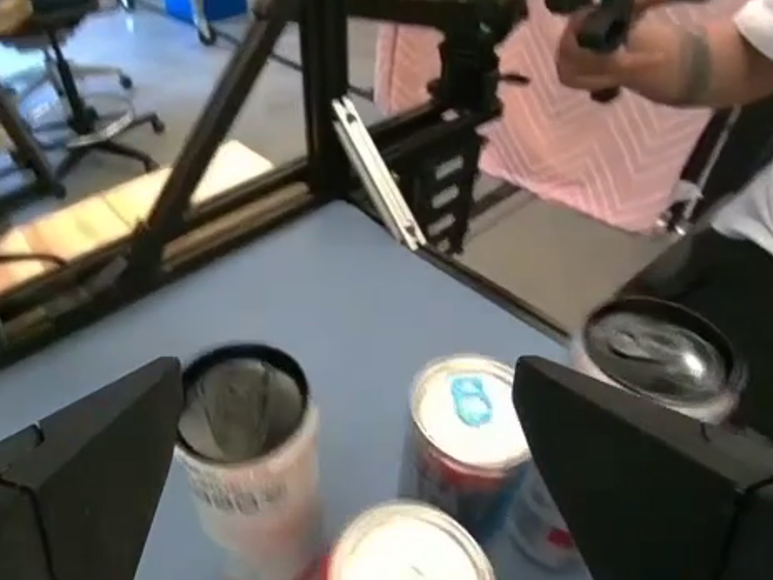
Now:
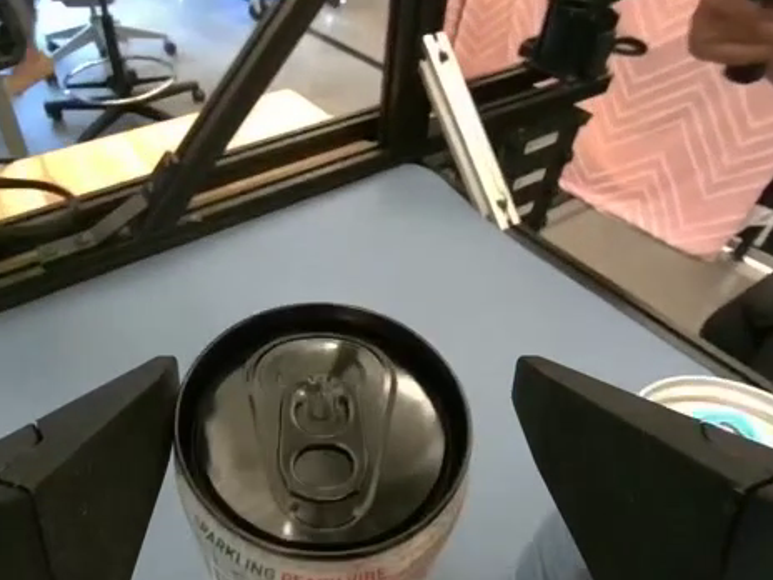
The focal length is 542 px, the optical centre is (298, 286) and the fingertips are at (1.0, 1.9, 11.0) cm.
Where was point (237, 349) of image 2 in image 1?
[195, 373]
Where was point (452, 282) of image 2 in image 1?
[372, 299]
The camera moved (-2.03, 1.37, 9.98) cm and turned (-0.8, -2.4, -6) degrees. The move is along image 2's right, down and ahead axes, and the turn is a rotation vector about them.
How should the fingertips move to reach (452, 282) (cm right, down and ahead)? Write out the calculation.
In image 1: (372, 299)
Lens distortion: small
Without the rotation = (372, 299) rotated by (0.8, 2.4, 6) degrees = (394, 300)
Shift in x = 394 - 452 = -58 px
Pixels from centre = 394 - 298 = 96 px
Depth = (focal length × move right - pixels from centre × move ahead) / shift = (542 × (-2.03) - 96 × 9.98) / (-58) = (-1100.26 - 958.08) / (-58) = -2058.34 / (-58) = 35.5 cm
Right of the camera = (x - centre x) × depth / focal length = (452 - 298) × 35.5 / 542 = 10.1 cm
Down from the camera = (y - centre y) × depth / focal length = (282 - 286) × 35.5 / 542 = -0.3 cm
Offset = (right, down, depth) - fingertips = (10.1, -0.3, 35.5) - (1.0, 1.9, 11.0) = (9.1, -2.2, 24.5) cm
Would closing now pinch that exact spot? no
